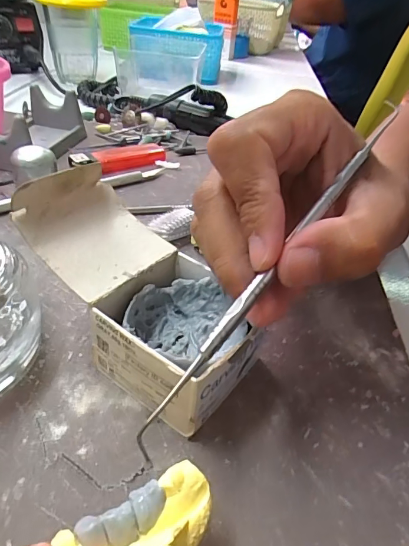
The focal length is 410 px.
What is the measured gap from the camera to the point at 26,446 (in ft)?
0.49

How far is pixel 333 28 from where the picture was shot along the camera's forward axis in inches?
44.04

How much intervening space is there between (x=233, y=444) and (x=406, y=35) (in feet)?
4.09

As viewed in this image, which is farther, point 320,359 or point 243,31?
point 243,31

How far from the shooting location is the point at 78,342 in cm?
18.9

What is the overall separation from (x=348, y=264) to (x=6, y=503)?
5.36 inches

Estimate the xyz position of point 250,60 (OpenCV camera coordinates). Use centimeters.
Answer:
(8.7, -39.9, 76.6)

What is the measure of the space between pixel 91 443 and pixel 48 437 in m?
0.02

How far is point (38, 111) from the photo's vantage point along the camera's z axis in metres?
0.38

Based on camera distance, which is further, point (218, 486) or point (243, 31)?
point (243, 31)

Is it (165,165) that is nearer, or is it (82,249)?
(82,249)

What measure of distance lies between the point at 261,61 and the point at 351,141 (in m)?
0.72

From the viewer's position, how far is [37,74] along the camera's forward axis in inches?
21.79

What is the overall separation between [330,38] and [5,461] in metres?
1.30

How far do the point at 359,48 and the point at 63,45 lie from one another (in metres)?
0.97

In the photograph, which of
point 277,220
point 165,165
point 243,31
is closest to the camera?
point 277,220

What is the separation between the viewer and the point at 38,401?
0.536 ft

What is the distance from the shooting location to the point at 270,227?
0.427ft

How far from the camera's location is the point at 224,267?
139 millimetres

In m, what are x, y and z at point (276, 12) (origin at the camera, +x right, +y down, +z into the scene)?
(0.137, -0.500, 0.782)

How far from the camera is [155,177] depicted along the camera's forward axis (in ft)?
1.08

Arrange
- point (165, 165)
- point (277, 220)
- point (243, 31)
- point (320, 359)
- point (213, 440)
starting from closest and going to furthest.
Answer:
point (277, 220), point (213, 440), point (320, 359), point (165, 165), point (243, 31)

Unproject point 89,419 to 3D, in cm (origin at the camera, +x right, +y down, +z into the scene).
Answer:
(-4.5, 5.7, 15.9)
